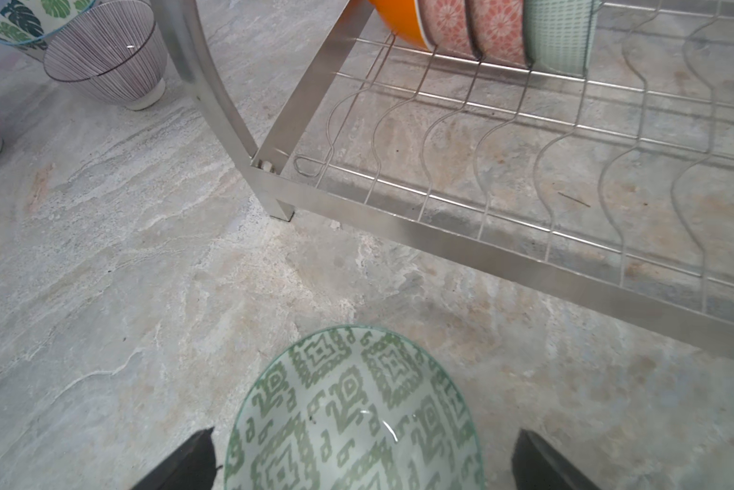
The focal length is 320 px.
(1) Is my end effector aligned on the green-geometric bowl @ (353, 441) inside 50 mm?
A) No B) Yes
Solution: A)
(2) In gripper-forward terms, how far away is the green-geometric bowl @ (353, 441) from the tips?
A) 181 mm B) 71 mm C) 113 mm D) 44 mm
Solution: B)
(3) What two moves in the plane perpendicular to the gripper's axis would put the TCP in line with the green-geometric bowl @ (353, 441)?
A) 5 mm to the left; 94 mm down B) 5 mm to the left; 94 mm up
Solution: A)
